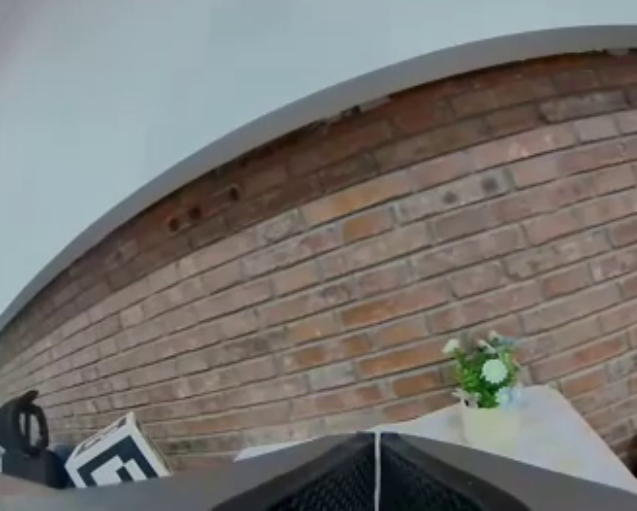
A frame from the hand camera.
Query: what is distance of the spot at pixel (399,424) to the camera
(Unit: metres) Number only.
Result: 0.568
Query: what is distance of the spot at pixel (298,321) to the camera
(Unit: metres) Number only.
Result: 0.653
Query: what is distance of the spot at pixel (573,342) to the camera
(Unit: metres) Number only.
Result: 0.451
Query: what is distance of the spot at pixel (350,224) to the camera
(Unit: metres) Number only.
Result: 0.613
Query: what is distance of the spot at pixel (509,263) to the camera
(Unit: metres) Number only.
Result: 0.505
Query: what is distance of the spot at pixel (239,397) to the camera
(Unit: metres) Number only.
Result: 0.710
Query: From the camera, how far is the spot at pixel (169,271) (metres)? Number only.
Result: 0.773
